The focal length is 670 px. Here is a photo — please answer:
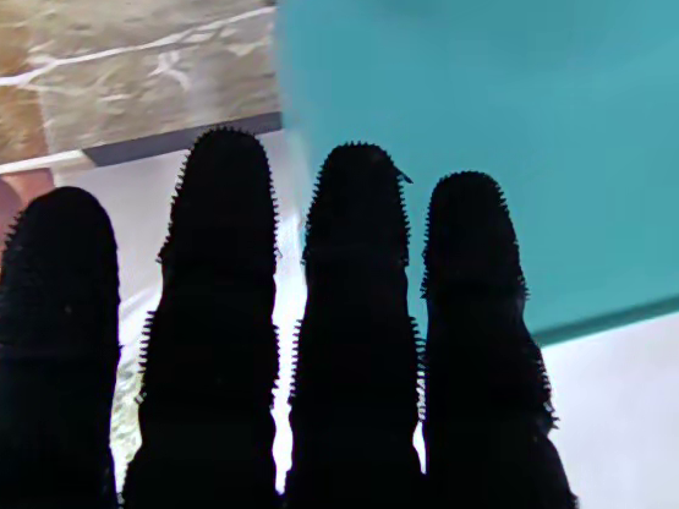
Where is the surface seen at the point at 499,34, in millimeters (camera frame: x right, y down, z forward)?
(49, -68, 203)

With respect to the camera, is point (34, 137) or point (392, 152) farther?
point (34, 137)

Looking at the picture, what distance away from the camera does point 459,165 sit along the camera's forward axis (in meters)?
0.199

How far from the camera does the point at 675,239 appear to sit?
201 mm

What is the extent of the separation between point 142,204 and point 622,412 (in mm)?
468

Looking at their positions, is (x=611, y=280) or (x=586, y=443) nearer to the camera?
(x=611, y=280)

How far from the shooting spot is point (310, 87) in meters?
0.225

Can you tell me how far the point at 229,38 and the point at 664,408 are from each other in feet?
1.745

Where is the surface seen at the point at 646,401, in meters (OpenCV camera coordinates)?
(0.287, 0.137, 0.622)

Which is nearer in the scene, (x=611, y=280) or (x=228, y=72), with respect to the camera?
(x=611, y=280)

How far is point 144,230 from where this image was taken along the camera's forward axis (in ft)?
1.816

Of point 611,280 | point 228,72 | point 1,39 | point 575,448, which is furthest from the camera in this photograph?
point 575,448

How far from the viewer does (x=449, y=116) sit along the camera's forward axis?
0.659ft

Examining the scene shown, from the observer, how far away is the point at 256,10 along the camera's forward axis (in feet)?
0.940

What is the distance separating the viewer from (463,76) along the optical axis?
201 millimetres

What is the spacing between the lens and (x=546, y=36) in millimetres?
204

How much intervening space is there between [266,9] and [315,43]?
0.268ft

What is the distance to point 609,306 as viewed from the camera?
7.76 inches

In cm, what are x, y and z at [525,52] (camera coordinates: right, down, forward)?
(5.7, -6.3, 20.3)

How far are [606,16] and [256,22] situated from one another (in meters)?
0.159

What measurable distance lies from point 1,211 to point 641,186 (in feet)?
1.600

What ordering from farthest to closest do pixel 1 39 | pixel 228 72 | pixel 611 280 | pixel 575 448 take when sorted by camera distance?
pixel 575 448 > pixel 228 72 > pixel 1 39 > pixel 611 280

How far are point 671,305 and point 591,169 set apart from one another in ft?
0.155
